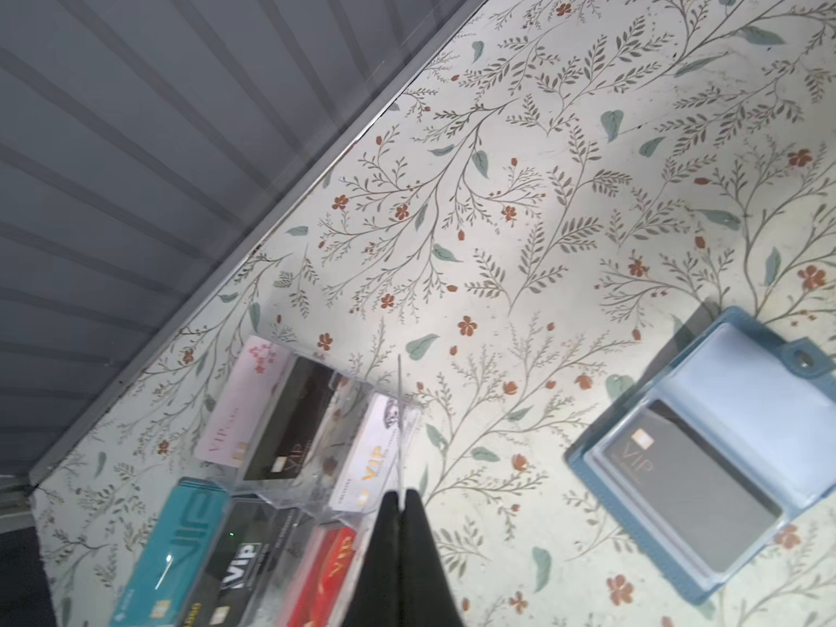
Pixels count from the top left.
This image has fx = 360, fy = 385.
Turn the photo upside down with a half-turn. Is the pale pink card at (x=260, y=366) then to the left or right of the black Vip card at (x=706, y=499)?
Right
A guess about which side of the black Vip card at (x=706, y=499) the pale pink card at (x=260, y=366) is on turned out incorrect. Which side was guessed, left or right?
Right
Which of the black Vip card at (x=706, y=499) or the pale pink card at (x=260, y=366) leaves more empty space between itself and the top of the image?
The black Vip card
